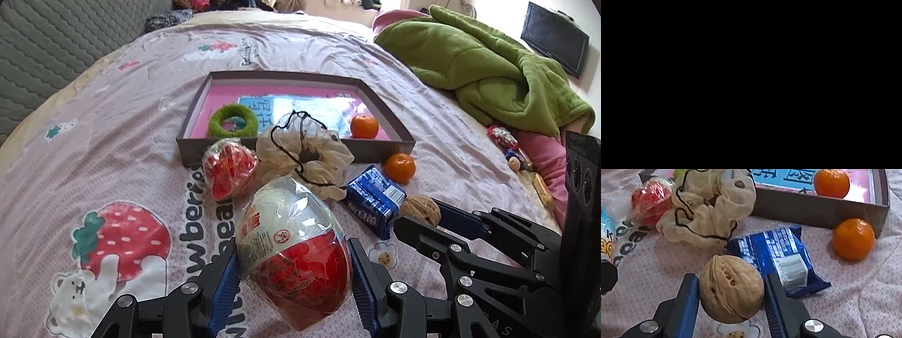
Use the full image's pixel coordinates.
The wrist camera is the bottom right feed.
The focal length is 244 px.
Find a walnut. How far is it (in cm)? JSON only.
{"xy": [732, 288], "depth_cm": 10.4}
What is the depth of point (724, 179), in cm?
22.4
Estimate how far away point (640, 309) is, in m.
0.180
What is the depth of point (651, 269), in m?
0.206
